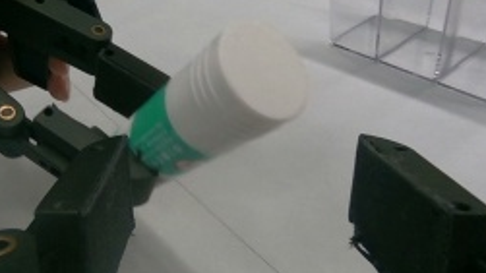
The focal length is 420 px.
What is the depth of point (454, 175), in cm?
20.1
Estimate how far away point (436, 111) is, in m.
0.237
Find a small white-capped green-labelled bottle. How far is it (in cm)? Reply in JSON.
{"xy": [227, 99], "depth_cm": 9.9}
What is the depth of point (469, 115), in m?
0.229
